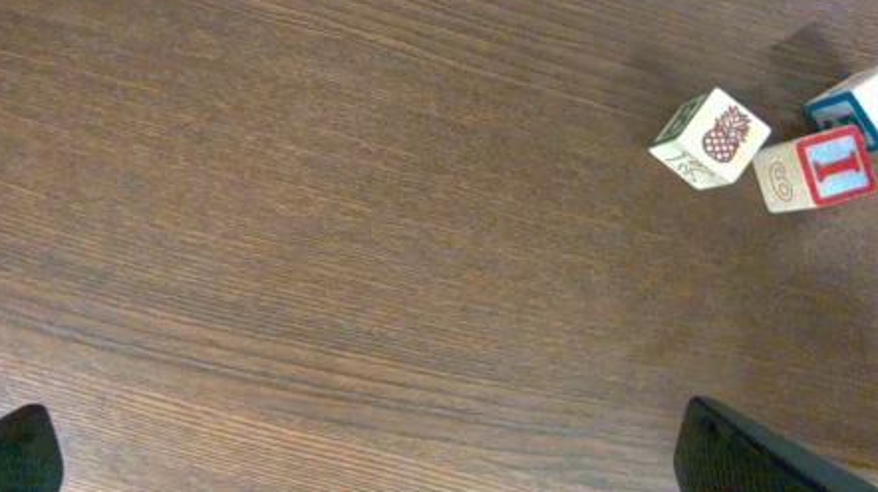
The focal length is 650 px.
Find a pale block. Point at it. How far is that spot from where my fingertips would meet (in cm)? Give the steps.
Where the fingertips would meet: pixel (366, 438), depth ≈ 9.5 cm
Pale block: pixel (710, 141), depth ≈ 27.3 cm
Forward = object depth - fingertip depth = 27.3 - 9.5 = 17.8 cm
Right of the fingertips ≈ 14.4 cm
Down from the fingertips ≈ -6.3 cm
Total distance = √(forward² + right² + down²) = √(17.8² + 14.4² + (-6.3)²) = 23.7 cm
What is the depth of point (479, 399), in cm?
28.9
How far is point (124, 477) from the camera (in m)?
0.28
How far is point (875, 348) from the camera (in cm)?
29.8
